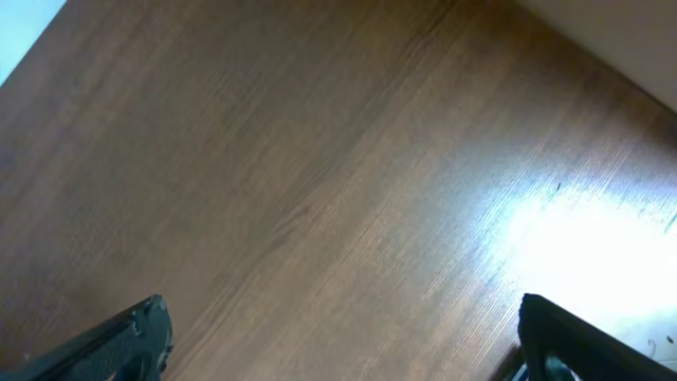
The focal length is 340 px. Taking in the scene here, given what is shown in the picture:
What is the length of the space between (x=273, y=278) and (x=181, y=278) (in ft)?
0.388

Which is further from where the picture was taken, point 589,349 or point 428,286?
point 428,286

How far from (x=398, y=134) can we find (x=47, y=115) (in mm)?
463

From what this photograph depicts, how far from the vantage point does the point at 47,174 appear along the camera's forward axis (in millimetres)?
446

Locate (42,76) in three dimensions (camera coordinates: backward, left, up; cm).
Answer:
(-45.3, 39.0, 15.0)

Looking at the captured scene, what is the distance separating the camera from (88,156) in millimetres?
446

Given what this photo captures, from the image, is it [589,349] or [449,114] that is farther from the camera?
[449,114]

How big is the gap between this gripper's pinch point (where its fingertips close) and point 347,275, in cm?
34.6

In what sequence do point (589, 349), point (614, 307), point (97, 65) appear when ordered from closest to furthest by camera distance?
point (589, 349) < point (614, 307) < point (97, 65)

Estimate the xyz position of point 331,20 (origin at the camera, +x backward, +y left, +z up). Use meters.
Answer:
(-0.446, 0.005, 0.220)

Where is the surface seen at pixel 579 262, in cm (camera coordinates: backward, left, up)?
(-42.7, -30.6, -9.3)

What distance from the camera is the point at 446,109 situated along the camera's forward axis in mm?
438

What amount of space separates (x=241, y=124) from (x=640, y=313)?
0.554 meters

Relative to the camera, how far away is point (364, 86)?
442 millimetres

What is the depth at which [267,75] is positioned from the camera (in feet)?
1.460

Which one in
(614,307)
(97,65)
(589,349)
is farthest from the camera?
(97,65)

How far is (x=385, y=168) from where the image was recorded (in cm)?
43.7

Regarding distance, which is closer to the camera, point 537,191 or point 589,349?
point 589,349

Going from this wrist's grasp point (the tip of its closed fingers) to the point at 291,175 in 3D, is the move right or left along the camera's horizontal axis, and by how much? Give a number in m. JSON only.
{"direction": "left", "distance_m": 0.056}

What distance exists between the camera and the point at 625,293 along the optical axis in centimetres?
42.4

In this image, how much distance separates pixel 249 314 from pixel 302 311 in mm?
67

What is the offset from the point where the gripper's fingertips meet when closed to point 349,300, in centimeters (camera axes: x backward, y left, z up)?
(-33.6, -1.8, -10.4)

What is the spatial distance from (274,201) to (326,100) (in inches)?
5.76

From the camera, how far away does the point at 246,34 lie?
1.470ft

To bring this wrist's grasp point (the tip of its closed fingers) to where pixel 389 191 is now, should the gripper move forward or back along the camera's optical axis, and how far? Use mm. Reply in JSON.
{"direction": "forward", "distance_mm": 341}

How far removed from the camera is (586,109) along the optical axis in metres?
0.434

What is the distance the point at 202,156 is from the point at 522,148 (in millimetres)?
409
